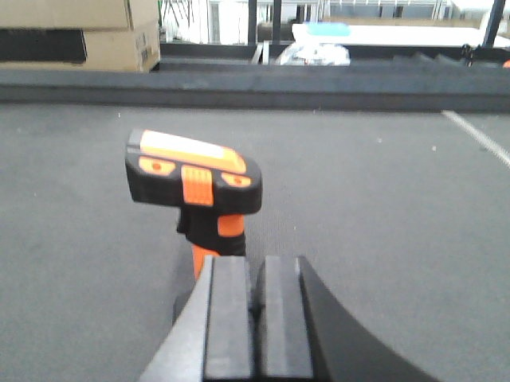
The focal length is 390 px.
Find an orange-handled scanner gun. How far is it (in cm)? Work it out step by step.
Position in the image: (202, 178)
Opposite edges: (131, 193), (243, 220)
Size in the image = √((243 − 131)² + (220 − 193)²) = 115 px
True size ≈ 8.9 cm
Distance = focal length × true size / size in the image = 390 × 8.9 / 115 = 30.2 cm
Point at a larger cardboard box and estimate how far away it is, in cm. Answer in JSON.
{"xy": [85, 15], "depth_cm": 86.6}
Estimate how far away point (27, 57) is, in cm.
91.9
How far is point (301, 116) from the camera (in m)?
0.870
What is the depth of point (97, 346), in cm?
35.0
